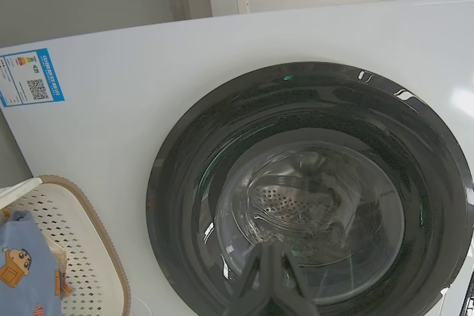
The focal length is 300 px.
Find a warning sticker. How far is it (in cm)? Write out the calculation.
Location: (21, 71)
Edges: (19, 53), (27, 103)
Size in pixels = √((27 - 19)² + (103 - 53)²) = 51 px
True size ≈ 6.4 cm
Distance from the camera = focal length × true size / size in pixels = 300 × 6.4 / 51 = 37.6 cm
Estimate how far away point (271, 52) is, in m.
0.347
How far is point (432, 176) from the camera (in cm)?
38.9
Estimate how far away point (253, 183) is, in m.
0.477
